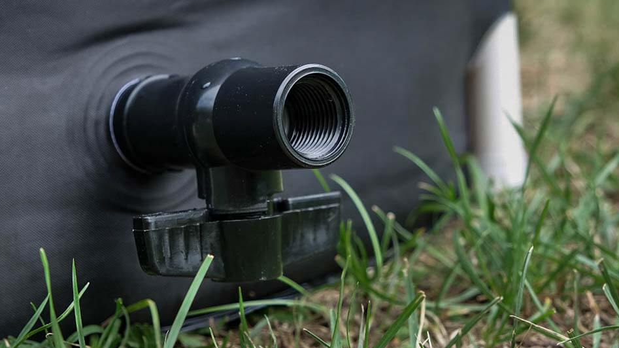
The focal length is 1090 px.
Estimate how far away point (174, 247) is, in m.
0.337
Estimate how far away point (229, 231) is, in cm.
34.2
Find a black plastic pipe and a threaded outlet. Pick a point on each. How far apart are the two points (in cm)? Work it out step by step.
Black plastic pipe: pixel (234, 118), depth ≈ 32.4 cm
Threaded outlet: pixel (316, 118), depth ≈ 33.3 cm
Offset in the image plane ≈ 2.4 cm
Depth offset = 33.3 - 32.4 = 0.9 cm
Straight-line distance = √(offset in the image plane² + depth offset²) = √(2.4² + 0.9²) = 2.6 cm
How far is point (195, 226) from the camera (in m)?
0.341
